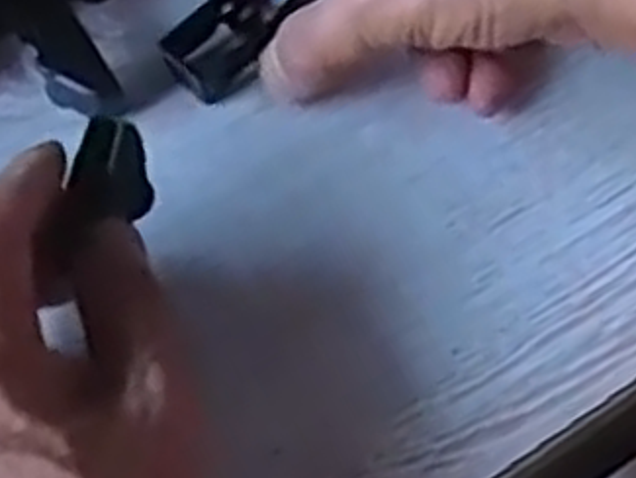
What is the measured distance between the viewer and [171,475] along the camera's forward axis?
323 millimetres

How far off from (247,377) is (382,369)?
4.1cm

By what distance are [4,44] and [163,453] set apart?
0.583ft

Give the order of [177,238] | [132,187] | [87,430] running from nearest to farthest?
[87,430] < [132,187] < [177,238]

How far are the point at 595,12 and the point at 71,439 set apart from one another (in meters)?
0.17

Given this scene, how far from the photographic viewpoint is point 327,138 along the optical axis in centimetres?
43.0

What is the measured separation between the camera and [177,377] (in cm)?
33.9

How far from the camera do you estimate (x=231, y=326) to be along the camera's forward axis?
40.7 centimetres

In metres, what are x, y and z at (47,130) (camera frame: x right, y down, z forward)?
(-0.087, -0.035, 0.432)

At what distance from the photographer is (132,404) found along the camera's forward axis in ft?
1.05

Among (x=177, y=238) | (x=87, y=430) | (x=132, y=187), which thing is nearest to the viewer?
(x=87, y=430)

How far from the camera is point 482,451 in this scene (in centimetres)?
38.6

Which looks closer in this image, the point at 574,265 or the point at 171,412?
the point at 171,412

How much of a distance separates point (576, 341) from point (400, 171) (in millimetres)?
77

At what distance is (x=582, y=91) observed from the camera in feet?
1.43

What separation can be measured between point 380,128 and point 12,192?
0.14m

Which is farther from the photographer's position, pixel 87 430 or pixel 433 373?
pixel 433 373

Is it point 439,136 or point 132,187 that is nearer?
point 132,187

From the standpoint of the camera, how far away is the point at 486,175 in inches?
16.64

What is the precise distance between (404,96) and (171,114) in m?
0.08

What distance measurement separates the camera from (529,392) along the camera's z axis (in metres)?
0.39

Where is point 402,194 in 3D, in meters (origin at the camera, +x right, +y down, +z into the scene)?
(0.026, -0.014, 0.421)

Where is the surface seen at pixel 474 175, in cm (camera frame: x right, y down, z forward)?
(4.9, -2.0, 42.2)
